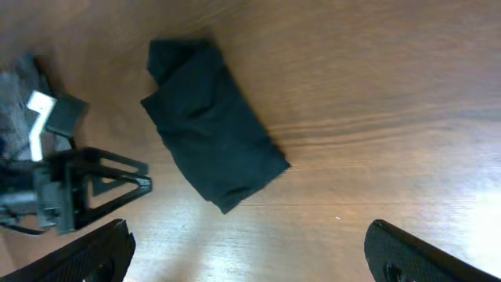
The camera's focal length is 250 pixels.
Q: Lateral offset, tool tip to the dark fabric located at [228, 157], in cm? Positive means right.
A: -2.7
Q: Quick check: fingertips to the dark fabric located at [228, 157], along the approach axis, how far, in cm?
A: 22.1
